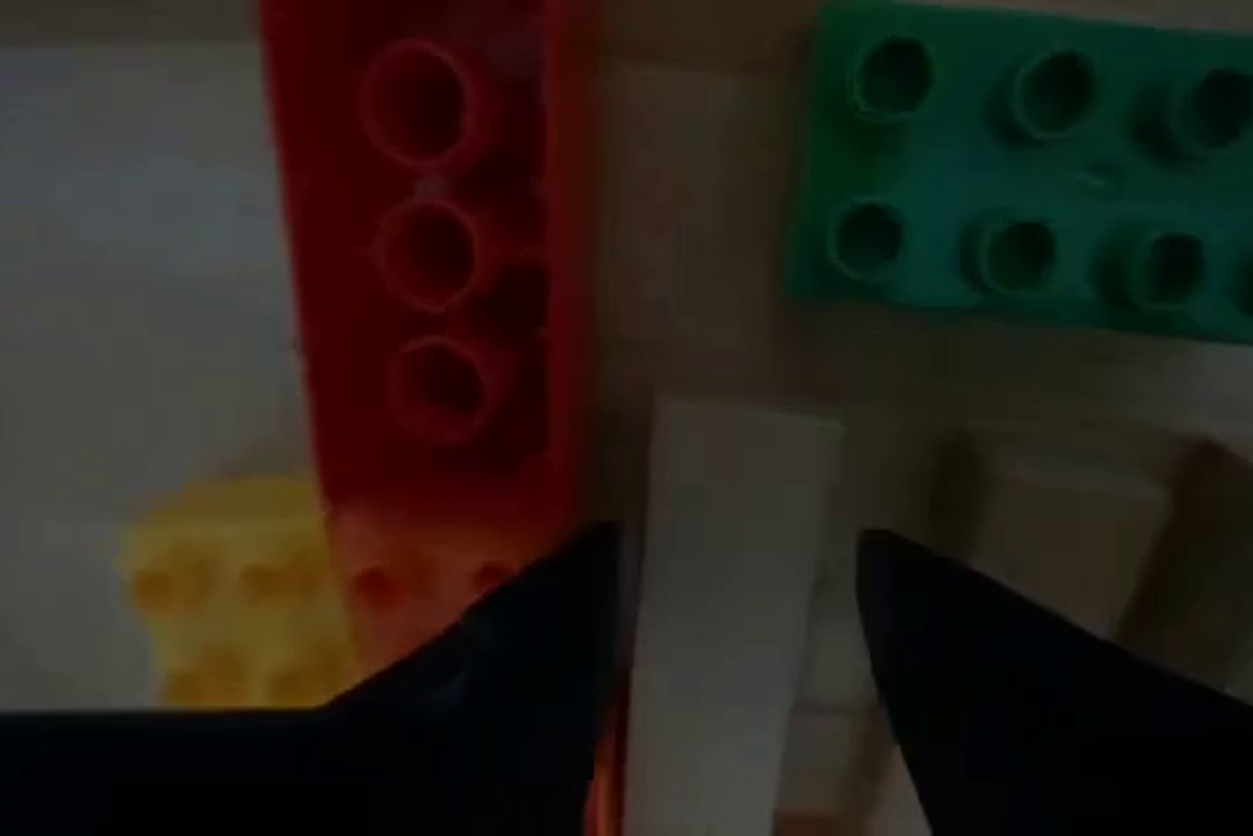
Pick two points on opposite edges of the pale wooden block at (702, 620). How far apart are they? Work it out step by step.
Actual size ≈ 2.5 cm
Edges: (639, 614), (805, 632)
Apparent size = √((805 - 639)² + (632 - 614)²) = 167 px
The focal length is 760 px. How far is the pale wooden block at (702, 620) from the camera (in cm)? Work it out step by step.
Depth = focal length · actual size / apparent size = 760 · 2.5 / 167 = 11.4 cm
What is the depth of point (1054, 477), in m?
0.100
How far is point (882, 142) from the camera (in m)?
0.083
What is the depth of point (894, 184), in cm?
8.5
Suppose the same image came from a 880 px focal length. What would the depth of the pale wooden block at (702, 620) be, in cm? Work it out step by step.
Depth = focal length · actual size / apparent size = 880 · 2.5 / 167 = 13.2 cm
